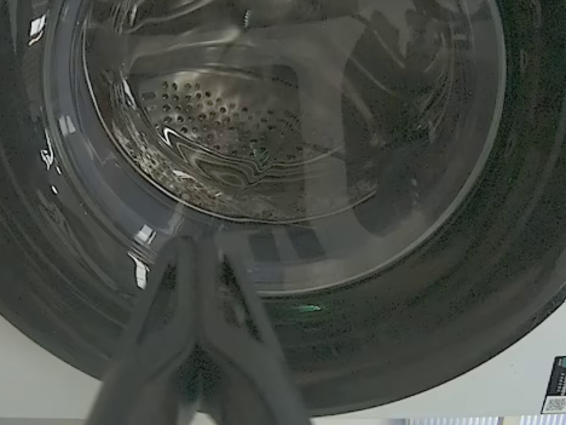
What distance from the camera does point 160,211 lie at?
42.9cm

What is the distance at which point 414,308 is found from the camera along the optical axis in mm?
412

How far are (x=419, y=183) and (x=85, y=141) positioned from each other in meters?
0.227

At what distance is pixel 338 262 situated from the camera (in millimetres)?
424

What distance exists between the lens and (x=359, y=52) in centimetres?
37.3

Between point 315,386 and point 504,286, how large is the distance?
144 millimetres

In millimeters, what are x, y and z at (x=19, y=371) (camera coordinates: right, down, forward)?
(-215, 130, 481)

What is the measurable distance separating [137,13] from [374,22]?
149 mm

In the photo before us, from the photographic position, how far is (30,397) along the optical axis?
1.632ft

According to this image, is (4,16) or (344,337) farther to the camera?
(344,337)

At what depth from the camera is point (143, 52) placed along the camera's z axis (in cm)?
37.9

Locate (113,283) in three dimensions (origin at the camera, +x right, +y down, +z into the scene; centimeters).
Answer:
(-11.5, 4.9, 40.0)

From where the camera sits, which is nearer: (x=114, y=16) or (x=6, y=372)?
(x=114, y=16)

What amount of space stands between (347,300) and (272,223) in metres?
0.074

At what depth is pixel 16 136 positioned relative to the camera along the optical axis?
0.355 meters

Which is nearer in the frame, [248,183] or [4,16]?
[4,16]

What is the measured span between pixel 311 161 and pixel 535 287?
0.157 meters

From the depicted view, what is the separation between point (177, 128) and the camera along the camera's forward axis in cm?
40.5

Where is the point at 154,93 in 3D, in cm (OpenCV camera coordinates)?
(-8.8, -8.0, 39.3)

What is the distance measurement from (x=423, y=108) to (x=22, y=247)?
0.878 ft

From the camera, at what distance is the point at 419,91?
37.8 cm
